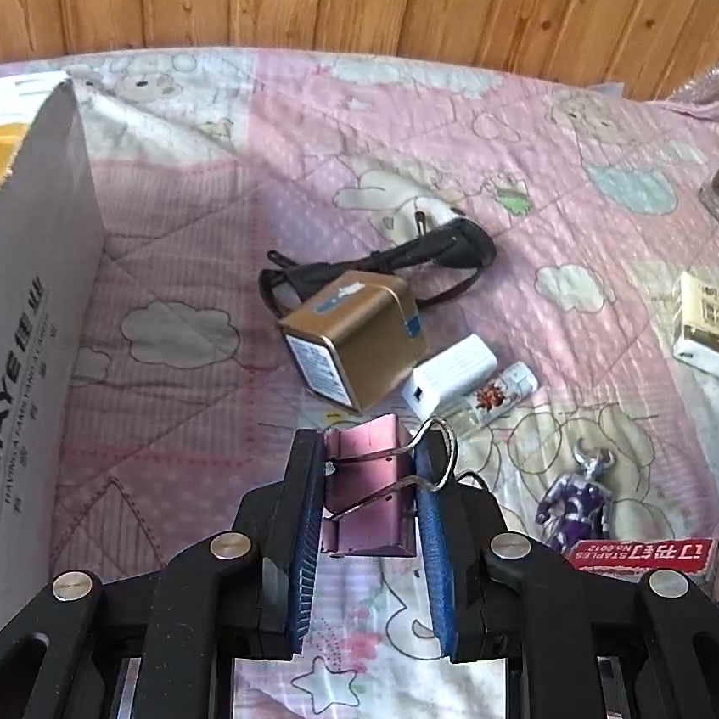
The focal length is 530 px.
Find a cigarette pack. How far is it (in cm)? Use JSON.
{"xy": [707, 326], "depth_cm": 30.4}
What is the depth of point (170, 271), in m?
0.295
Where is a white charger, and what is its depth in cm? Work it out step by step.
Position in the image: (452, 376)
Endpoints: (405, 403), (490, 349)
Span in the image = sqrt((490 - 405)^2 + (403 - 349)^2) = 101 px
True span: about 5.1 cm
Depth = focal length * true span / span in the image = 530 * 5.1 / 101 = 26.8 cm
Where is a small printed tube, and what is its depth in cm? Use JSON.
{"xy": [500, 392], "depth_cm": 26.8}
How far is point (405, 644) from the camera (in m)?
0.191
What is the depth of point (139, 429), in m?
0.234
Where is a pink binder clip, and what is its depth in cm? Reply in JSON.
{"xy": [367, 496], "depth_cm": 11.3}
